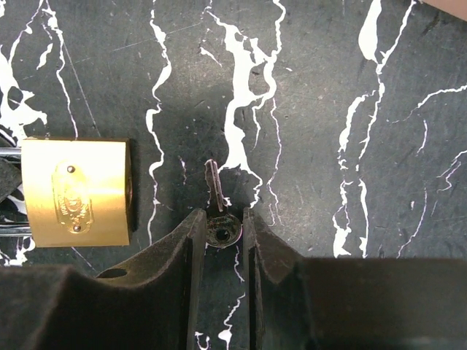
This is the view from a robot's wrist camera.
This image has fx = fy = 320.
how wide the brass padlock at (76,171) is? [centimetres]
About 4.1 centimetres.
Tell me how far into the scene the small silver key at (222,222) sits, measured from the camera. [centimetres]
About 15.4 centimetres.
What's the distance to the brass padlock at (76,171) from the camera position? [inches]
About 5.0 inches.
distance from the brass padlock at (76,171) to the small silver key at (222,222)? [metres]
About 0.068 metres.
